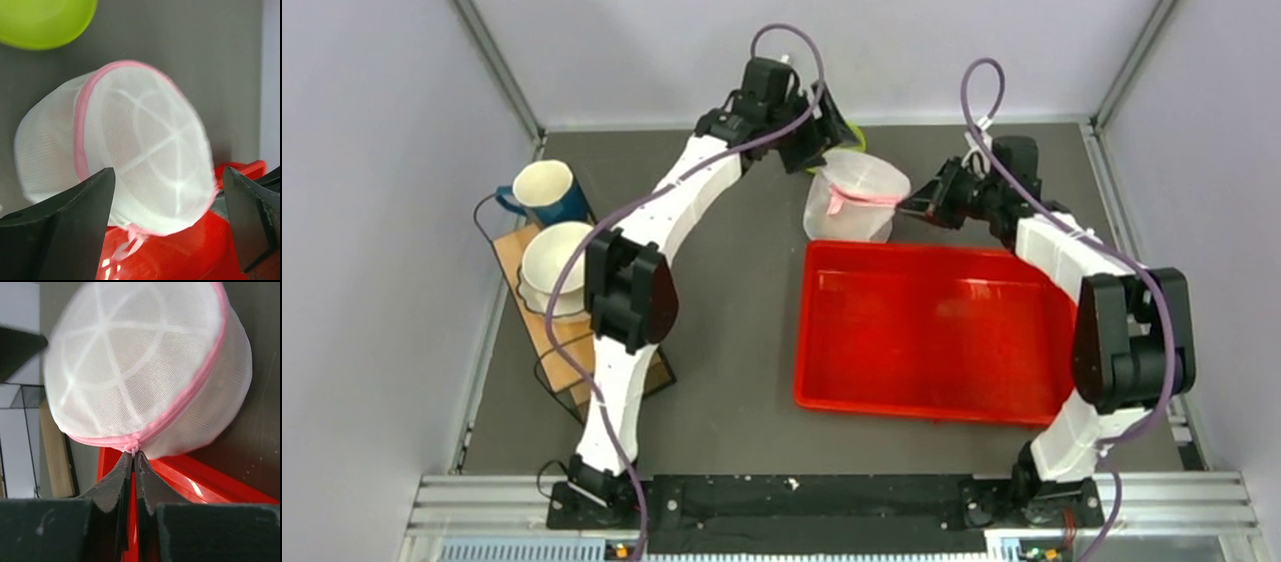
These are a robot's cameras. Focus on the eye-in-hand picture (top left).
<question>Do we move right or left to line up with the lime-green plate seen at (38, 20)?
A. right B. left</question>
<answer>B</answer>
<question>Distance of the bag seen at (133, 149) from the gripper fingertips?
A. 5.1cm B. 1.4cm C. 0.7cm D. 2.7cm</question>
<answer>A</answer>
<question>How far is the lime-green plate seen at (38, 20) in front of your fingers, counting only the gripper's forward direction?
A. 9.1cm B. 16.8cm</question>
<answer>B</answer>
